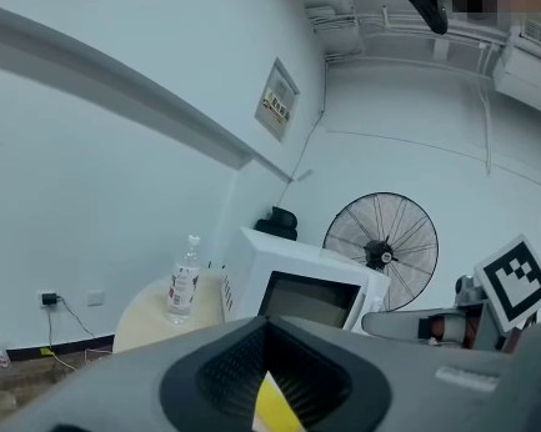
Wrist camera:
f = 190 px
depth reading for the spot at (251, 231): 63.7cm
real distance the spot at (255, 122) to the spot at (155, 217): 91.5cm
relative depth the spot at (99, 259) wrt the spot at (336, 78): -120.7cm
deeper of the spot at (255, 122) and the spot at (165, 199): the spot at (255, 122)
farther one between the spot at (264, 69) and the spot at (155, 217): the spot at (264, 69)
